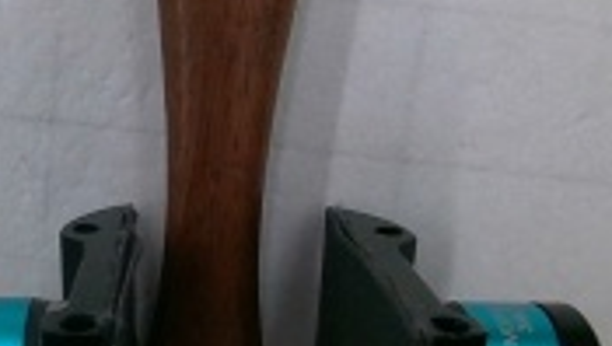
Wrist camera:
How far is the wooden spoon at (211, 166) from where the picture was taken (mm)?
86
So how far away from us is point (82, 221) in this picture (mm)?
89
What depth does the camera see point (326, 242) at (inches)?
3.8
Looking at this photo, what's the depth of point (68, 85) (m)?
0.100
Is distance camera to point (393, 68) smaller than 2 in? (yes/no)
no
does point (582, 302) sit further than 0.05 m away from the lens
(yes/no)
yes
